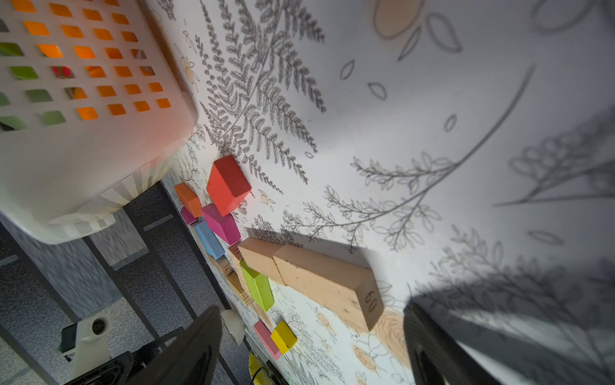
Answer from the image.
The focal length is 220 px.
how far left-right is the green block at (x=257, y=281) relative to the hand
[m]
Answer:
0.06 m to the left
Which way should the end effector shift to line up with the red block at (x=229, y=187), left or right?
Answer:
left
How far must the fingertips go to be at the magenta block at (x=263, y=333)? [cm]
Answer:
34 cm
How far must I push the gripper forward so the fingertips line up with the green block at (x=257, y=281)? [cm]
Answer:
10 cm
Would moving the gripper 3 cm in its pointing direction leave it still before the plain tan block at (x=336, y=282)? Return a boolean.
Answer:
false
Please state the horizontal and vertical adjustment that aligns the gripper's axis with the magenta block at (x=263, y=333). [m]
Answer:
0.08 m to the left; 0.28 m down
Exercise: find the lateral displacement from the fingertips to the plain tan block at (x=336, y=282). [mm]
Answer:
12 mm to the right
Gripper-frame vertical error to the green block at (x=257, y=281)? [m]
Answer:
0.09 m down
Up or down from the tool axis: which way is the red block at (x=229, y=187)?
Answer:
up
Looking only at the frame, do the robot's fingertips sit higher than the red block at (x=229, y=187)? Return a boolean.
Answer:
false
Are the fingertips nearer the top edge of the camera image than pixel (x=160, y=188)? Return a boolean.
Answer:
false
